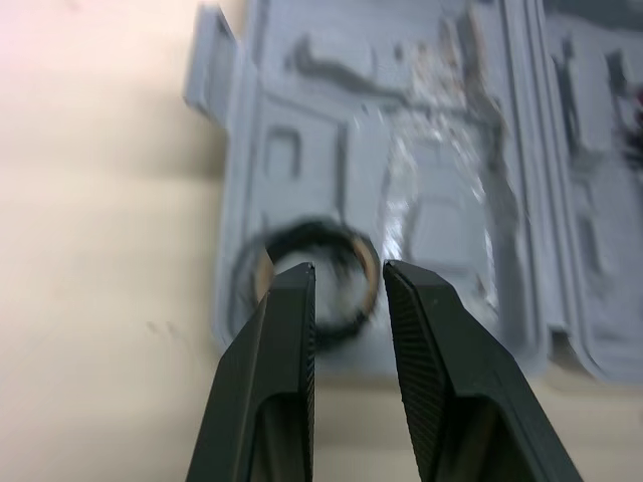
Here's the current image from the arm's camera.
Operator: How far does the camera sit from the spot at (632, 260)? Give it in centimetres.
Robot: 16.4 centimetres or so.
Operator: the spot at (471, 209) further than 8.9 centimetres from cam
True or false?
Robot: True.
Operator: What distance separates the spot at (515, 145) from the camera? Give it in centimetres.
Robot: Roughly 16.6 centimetres from the viewpoint.
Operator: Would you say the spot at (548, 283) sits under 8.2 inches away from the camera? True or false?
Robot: True.
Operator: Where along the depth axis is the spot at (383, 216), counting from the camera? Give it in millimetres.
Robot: Somewhere near 158 millimetres.
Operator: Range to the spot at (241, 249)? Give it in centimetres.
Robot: Roughly 13.8 centimetres.
